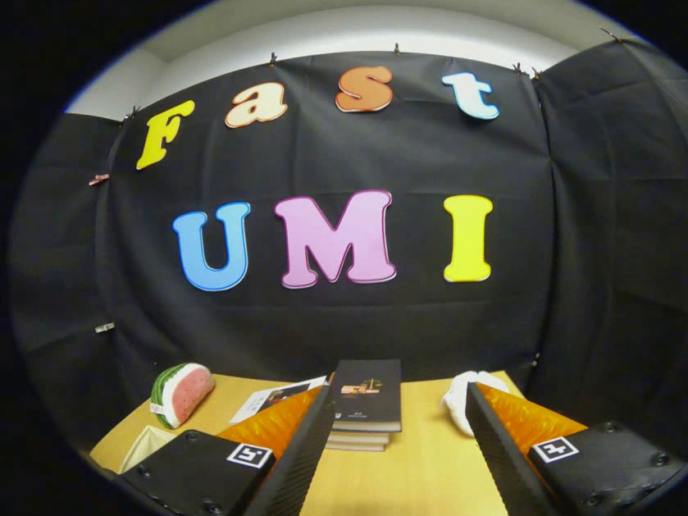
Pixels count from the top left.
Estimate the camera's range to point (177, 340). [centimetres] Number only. 83.5
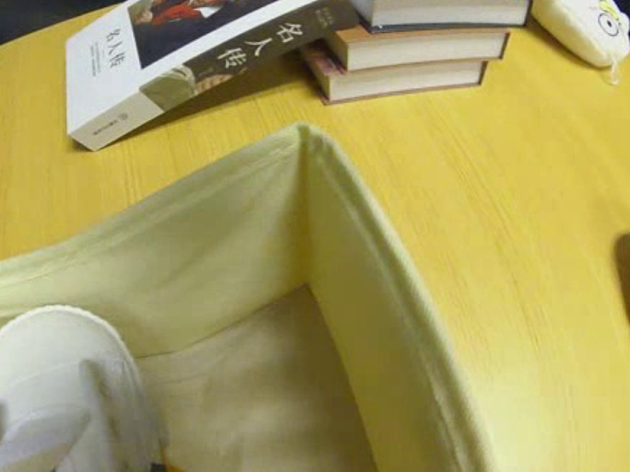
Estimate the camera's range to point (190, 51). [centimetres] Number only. 33.5
